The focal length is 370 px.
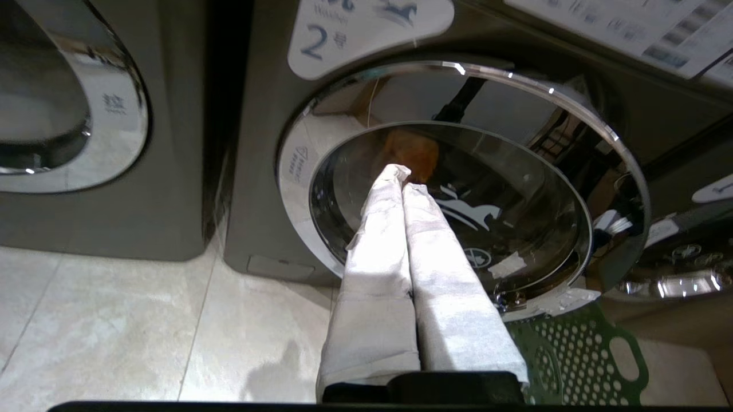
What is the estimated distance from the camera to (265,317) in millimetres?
1051

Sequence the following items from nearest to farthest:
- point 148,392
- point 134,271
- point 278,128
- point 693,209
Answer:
point 278,128
point 693,209
point 148,392
point 134,271

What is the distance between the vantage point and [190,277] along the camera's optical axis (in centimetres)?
104.0

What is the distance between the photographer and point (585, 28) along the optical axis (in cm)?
41.8

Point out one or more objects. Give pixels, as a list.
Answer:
- door (458,189)

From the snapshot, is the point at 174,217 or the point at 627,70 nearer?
the point at 627,70

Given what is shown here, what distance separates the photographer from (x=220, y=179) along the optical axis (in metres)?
0.87

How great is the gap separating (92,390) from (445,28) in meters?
1.03

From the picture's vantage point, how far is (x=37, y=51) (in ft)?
1.56

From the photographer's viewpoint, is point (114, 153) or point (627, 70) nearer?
point (627, 70)

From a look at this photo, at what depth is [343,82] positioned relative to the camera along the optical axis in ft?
1.55

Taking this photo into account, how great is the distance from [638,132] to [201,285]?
3.444ft

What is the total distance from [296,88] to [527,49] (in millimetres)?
295

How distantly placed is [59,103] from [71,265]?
0.60 meters

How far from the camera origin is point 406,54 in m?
0.45

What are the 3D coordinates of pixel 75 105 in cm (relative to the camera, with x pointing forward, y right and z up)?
(55.1, -43.4, 16.1)

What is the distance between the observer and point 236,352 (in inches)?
38.65

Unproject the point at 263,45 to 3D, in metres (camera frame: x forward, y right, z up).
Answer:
(0.470, -0.131, 0.212)
